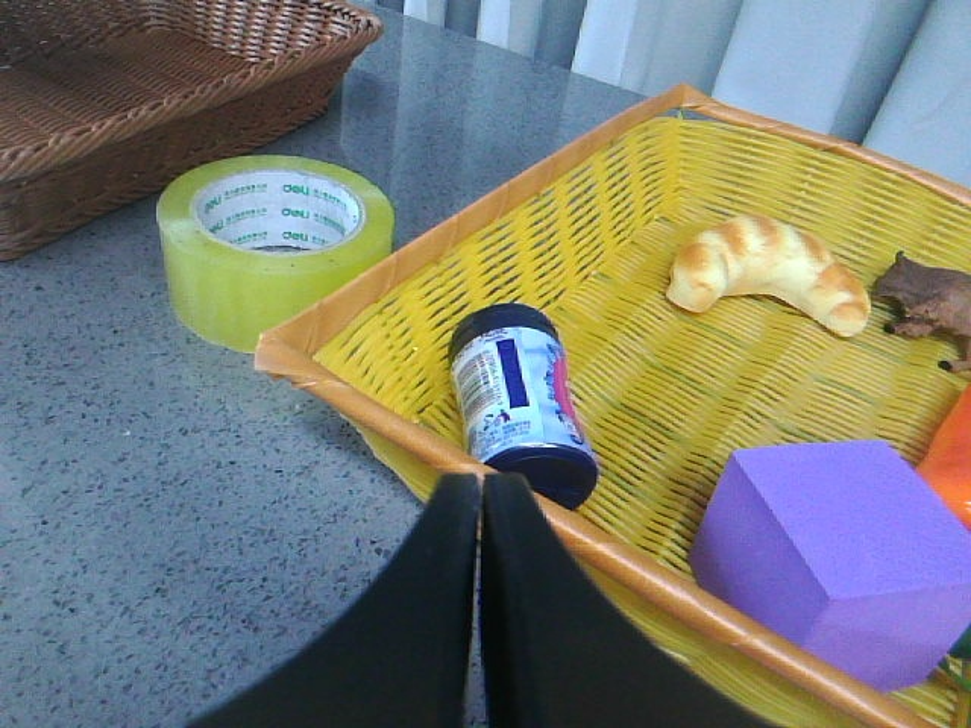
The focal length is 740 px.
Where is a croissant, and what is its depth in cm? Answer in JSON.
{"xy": [753, 254], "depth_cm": 41.7}
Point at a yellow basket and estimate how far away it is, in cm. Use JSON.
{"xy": [675, 387], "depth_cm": 37.0}
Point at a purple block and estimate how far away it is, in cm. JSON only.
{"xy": [824, 539], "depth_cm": 22.9}
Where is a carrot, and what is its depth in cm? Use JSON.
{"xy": [945, 466], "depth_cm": 30.1}
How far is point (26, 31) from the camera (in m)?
0.527
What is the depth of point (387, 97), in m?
0.595
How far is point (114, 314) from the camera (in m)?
0.361
